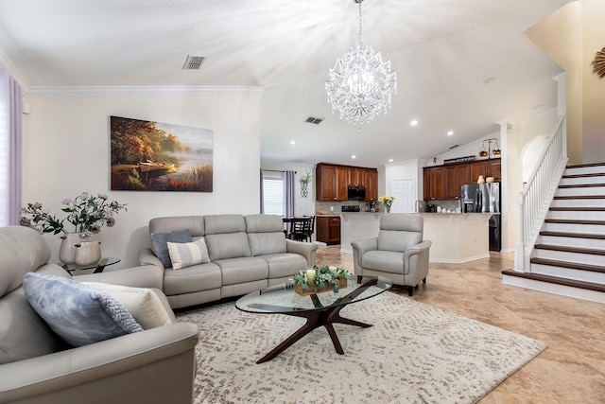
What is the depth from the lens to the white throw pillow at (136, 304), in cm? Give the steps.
Opposite edges: (82, 283), (174, 320)
Physical span parallel to the image plane ~ 43.0 cm
Span in pixels = sqrt((174 - 82)**2 + (320 - 283)**2) = 99 px
Focal length ~ 280 px
Depth = focal length * physical span / span in pixels = 280 * 43.0 / 99 = 121.6 cm
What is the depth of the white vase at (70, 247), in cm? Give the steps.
Opposite edges: (86, 233), (62, 263)
Physical span parallel to the image plane ~ 36.4 cm
Span in pixels = sqrt((86 - 62)**2 + (263 - 233)**2) = 38 px
Depth = focal length * physical span / span in pixels = 280 * 36.4 / 38 = 268.2 cm
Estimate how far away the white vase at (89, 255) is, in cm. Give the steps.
Opposite edges: (74, 254), (101, 254)
Physical span parallel to the image plane ~ 26.0 cm
Span in pixels = 101 - 74 = 27 px
Depth = focal length * physical span / span in pixels = 280 * 26.0 / 27 = 269.6 cm
